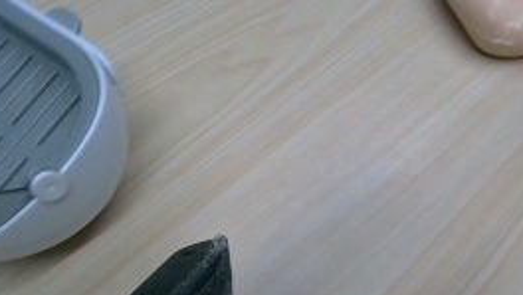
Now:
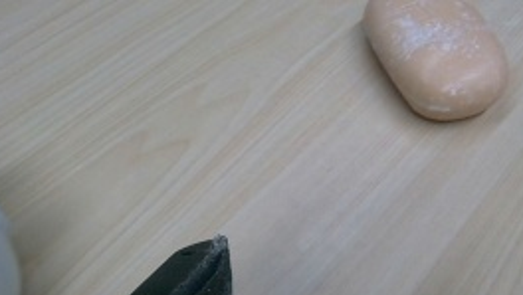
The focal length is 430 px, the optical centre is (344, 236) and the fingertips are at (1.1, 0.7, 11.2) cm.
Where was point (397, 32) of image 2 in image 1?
out of view
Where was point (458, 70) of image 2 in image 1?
out of view
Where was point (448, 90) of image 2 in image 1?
[513, 24]
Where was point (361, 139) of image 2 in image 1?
[425, 71]
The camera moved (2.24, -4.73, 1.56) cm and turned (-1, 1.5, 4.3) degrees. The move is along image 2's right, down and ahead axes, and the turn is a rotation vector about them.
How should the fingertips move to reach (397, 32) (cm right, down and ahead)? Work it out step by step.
In image 1: out of view, so can't triangulate
Depth ~ 20.3 cm
Right of the camera = (x - centre x) * depth / focal length = (397 - 344) * 20.3 / 430 = 2.5 cm
Down from the camera = (y - centre y) * depth / focal length = (32 - 236) * 20.3 / 430 = -9.6 cm
From the fingertips = (right, down, depth) - fingertips = (2.5, -9.6, 20.3) - (1.1, 0.7, 11.2) = (1.4, -10.3, 9.1) cm
Would closing now pinch that exact spot? no
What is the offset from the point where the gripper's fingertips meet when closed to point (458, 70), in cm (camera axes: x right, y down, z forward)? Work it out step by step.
In image 1: out of view, so can't triangulate
Depth ~ 19.3 cm
Right of the camera = (x - centre x) * depth / focal length = (458 - 344) * 19.3 / 430 = 5.1 cm
Down from the camera = (y - centre y) * depth / focal length = (70 - 236) * 19.3 / 430 = -7.5 cm
From the fingertips = (right, down, depth) - fingertips = (5.1, -7.5, 19.3) - (1.1, 0.7, 11.2) = (4.0, -8.2, 8.1) cm
Would closing now pinch that exact spot? no
